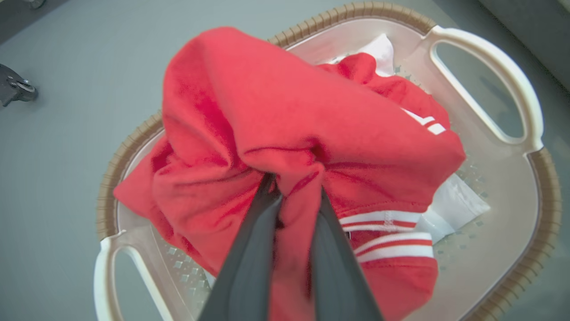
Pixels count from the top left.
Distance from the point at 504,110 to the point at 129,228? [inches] approximately 18.6 inches
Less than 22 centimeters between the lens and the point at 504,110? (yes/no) no
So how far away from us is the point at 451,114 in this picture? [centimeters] approximately 19.4 centimeters
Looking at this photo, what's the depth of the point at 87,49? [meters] approximately 0.358 meters
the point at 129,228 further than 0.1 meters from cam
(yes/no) yes
